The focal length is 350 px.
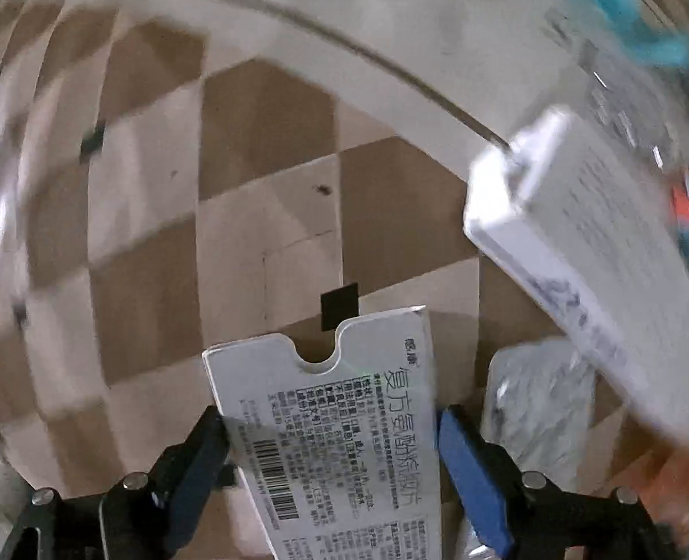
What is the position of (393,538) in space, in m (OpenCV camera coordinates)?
(0.020, 0.098, 0.107)

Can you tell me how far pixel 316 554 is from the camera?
10.5 cm

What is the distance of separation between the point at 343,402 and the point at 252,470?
4.0 cm

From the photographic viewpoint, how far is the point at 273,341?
0.324ft

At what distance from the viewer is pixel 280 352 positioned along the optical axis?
9.9cm

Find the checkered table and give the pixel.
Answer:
(268, 169)

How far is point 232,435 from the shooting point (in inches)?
3.90

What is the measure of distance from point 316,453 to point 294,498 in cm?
2.1

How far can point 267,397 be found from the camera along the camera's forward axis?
0.099 meters

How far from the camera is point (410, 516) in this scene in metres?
0.106

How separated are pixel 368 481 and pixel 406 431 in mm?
22

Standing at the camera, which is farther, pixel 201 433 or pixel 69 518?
pixel 201 433

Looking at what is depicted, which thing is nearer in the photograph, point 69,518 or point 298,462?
point 69,518

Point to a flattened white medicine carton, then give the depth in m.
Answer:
(331, 454), 0.101 m

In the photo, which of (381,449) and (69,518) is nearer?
(69,518)

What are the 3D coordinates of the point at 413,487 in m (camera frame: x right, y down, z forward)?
(0.025, 0.071, 0.105)

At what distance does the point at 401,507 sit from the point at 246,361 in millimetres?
76

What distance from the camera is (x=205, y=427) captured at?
90 millimetres

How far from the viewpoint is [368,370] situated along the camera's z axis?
0.328ft
